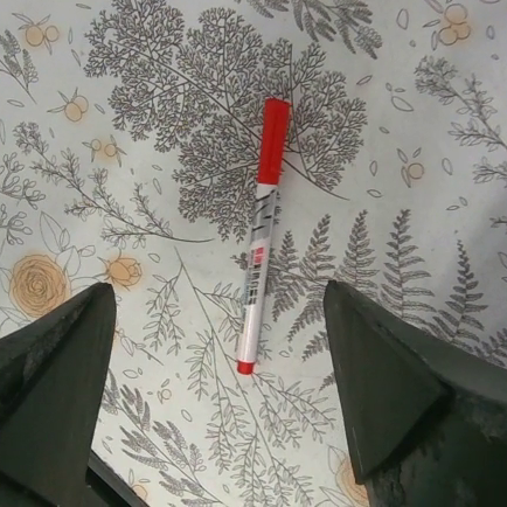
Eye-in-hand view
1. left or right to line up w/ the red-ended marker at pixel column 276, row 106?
Right.
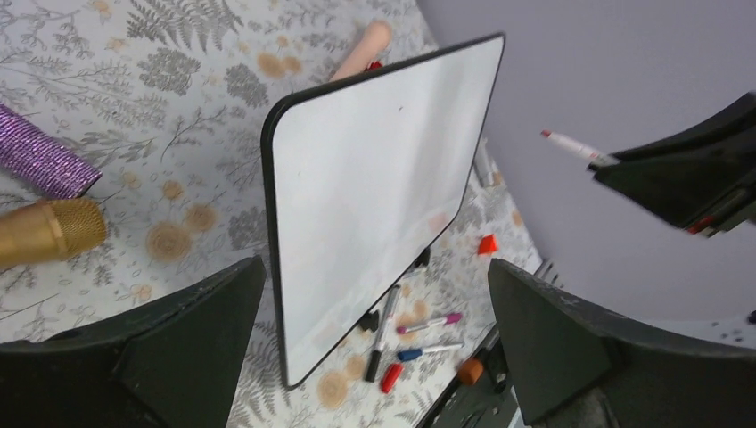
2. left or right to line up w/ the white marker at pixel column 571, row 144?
Right.
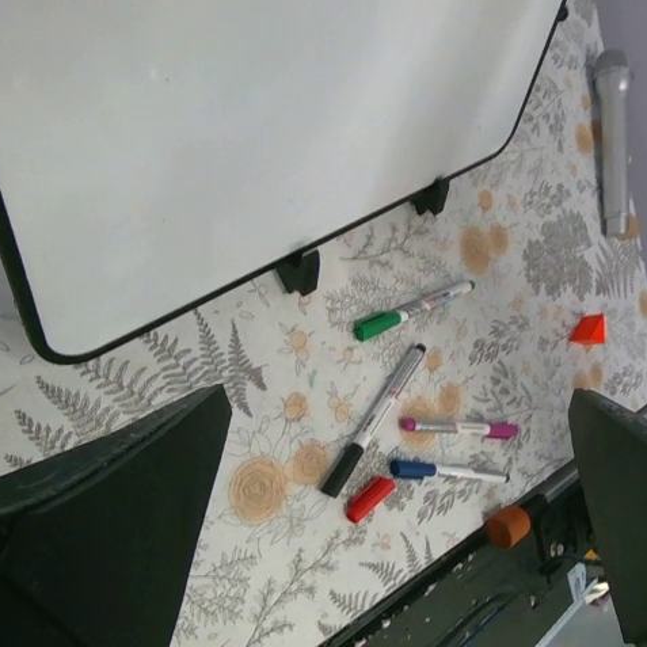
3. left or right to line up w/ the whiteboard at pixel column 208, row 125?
Left.
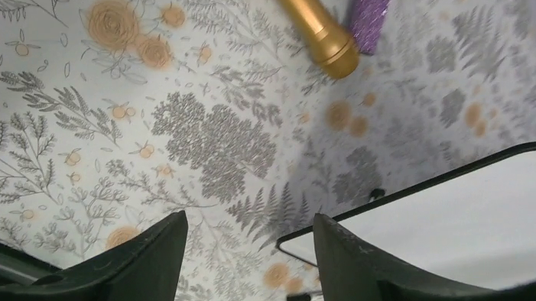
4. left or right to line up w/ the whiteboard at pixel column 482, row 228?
Right.
